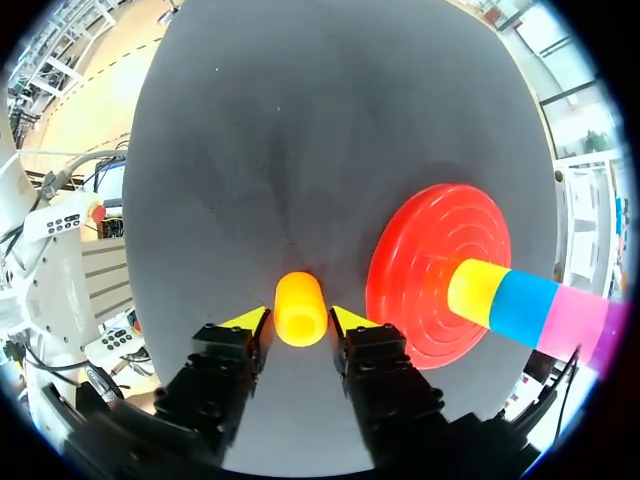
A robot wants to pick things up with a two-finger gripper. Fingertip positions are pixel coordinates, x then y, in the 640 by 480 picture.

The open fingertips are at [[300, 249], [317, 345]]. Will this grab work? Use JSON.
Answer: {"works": true}

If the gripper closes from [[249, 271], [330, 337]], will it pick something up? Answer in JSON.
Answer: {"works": true}

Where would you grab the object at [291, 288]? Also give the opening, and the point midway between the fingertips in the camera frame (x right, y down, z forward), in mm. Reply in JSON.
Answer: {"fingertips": [[263, 305], [339, 298]], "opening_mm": 48, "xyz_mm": [-4, 43, 126]}

